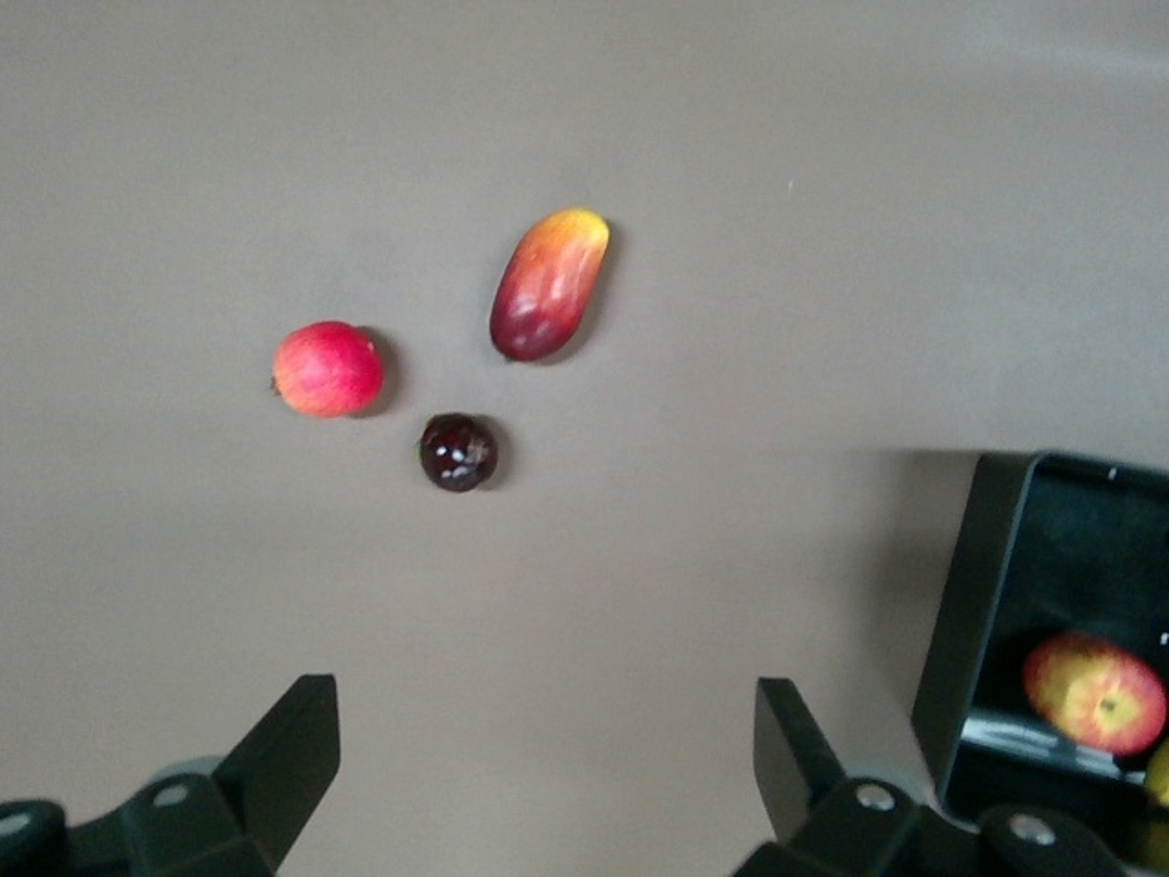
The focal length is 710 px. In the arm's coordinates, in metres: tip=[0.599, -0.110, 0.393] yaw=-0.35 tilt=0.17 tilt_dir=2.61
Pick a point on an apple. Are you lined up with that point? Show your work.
Apple: at (1089, 686)
Spot straight below the gripper: (662, 496)
Gap right in the picture ≈ 0.277 m
Gap up in the picture ≈ -0.113 m
Picture right, in the arm's axes = (cos(yaw), sin(yaw)) = (cos(-0.35), sin(-0.35)) = (0.939, -0.343)
Picture up, in the arm's axes = (-sin(yaw), cos(yaw)) = (0.343, 0.939)
Move = gap right × picture right + gap up × picture up = 0.277 × (0.939, -0.343) + (-0.113) × (0.343, 0.939) = (0.221, -0.201) m
New position = tip + move = (0.599, -0.110) + (0.221, -0.201) = (0.820, -0.311) m
Length of the move = √(0.221² + (-0.201)²) = 0.299 m
Lined up (within 0.02 m)? 0.299 ≥ 0.02, so no
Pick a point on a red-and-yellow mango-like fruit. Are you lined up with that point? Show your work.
Red-and-yellow mango-like fruit: at (550, 278)
Spot straight below the gripper: (662, 496)
Gap right in the picture ≈ -0.073 m
Gap up in the picture ≈ 0.161 m
Picture right, in the arm's axes = (cos(yaw), sin(yaw)) = (cos(-0.35), sin(-0.35)) = (0.939, -0.343)
Picture up, in the arm's axes = (-sin(yaw), cos(yaw)) = (0.343, 0.939)
Move = gap right × picture right + gap up × picture up = -0.073 × (0.939, -0.343) + 0.161 × (0.343, 0.939) = (-0.013, 0.176) m
New position = tip + move = (0.599, -0.110) + (-0.013, 0.176) = (0.586, 0.066) m
Length of the move = √((-0.013)² + 0.176²) = 0.176 m
Lined up (within 0.02 m)? 0.176 ≥ 0.02, so no
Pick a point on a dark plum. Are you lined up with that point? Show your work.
Dark plum: at (457, 446)
Spot straight below the gripper: (662, 496)
Gap right in the picture ≈ -0.149 m
Gap up in the picture ≈ 0.043 m
Picture right, in the arm's axes = (cos(yaw), sin(yaw)) = (cos(-0.35), sin(-0.35)) = (0.939, -0.343)
Picture up, in the arm's axes = (-sin(yaw), cos(yaw)) = (0.343, 0.939)
Move = gap right × picture right + gap up × picture up = -0.149 × (0.939, -0.343) + 0.043 × (0.343, 0.939) = (-0.125, 0.091) m
New position = tip + move = (0.599, -0.110) + (-0.125, 0.091) = (0.474, -0.019) m
Length of the move = √((-0.125)² + 0.091²) = 0.155 m
Lined up (within 0.02 m)? 0.155 ≥ 0.02, so no
